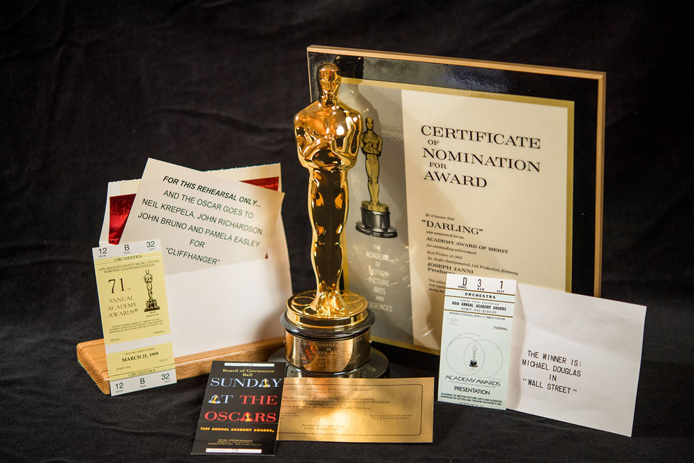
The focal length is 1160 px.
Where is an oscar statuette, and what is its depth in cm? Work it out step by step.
Position in the image: (328, 306)
Endpoints: (328, 63), (331, 376)
Span in the image = √((331 − 328)² + (376 − 63)²) = 313 px
Physical span ≈ 33.0 cm
Distance = focal length × physical span ÷ span in the image = 1160 × 33.0 ÷ 313 = 122.3 cm
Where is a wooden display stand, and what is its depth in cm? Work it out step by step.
Position in the image: (183, 362)
Endpoints: (80, 364), (281, 346)
Span in the image = √((281 − 80)² + (364 − 346)²) = 202 px
Physical span ≈ 22.5 cm
Distance = focal length × physical span ÷ span in the image = 1160 × 22.5 ÷ 202 = 129.2 cm
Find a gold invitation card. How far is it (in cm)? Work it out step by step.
Position in the image: (357, 411)
Endpoints: (280, 411), (432, 409)
Span in the image = √((432 − 280)² + (411 − 409)²) = 152 px
Physical span ≈ 15.4 cm
Distance = focal length × physical span ÷ span in the image = 1160 × 15.4 ÷ 152 = 117.5 cm
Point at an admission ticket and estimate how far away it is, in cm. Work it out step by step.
Position in the image: (134, 315)
Endpoints: (126, 244), (143, 388)
Span in the image = √((143 − 126)² + (388 − 244)²) = 145 px
Physical span ≈ 15.4 cm
Distance = focal length × physical span ÷ span in the image = 1160 × 15.4 ÷ 145 = 123.2 cm
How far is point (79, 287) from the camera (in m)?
1.50
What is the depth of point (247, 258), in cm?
128.8
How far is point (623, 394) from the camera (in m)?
1.17
